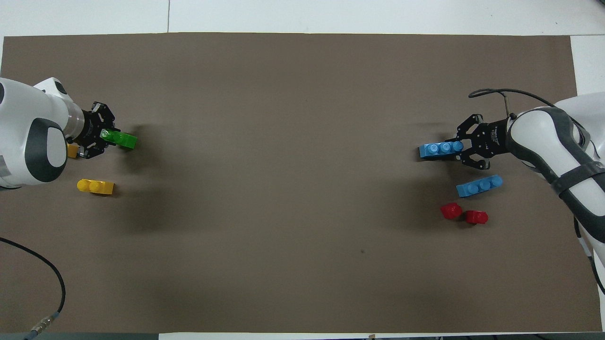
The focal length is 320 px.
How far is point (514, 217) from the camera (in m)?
0.84
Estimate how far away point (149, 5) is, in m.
0.91
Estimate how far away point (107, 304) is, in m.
0.81
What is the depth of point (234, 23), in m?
0.91
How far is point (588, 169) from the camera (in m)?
0.45
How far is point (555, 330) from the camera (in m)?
0.81
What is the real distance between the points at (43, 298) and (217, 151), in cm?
56.8
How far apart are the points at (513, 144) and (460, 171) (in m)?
0.31
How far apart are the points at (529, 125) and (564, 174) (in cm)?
10.1
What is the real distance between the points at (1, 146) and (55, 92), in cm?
17.0
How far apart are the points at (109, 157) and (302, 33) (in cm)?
61.6
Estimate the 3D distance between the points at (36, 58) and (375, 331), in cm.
117.4
